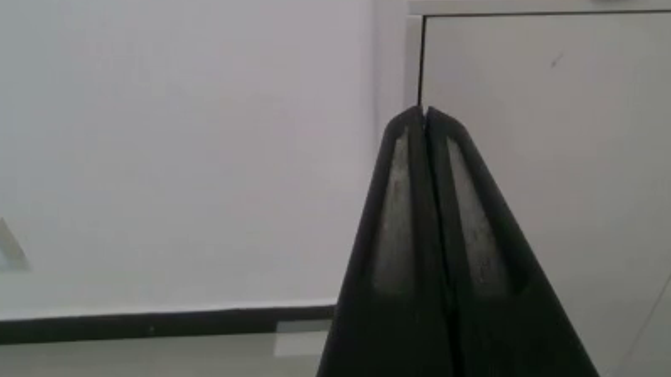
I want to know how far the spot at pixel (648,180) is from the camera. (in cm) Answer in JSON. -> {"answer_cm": 34.1}
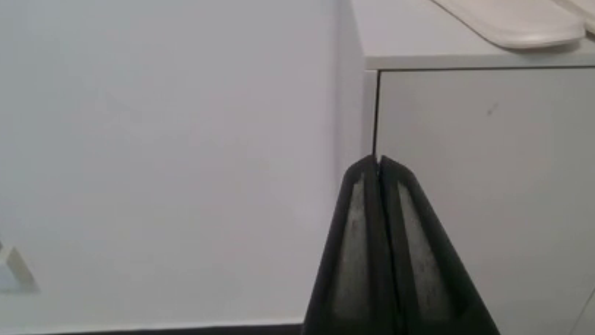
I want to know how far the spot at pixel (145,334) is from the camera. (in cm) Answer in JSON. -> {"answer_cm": 78.3}
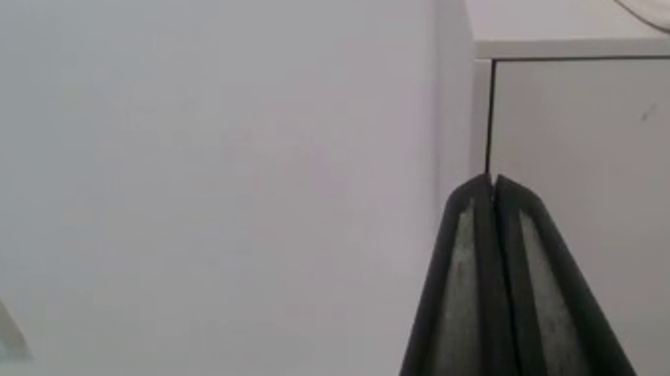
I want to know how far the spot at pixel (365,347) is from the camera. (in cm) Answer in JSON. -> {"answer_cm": 72.6}
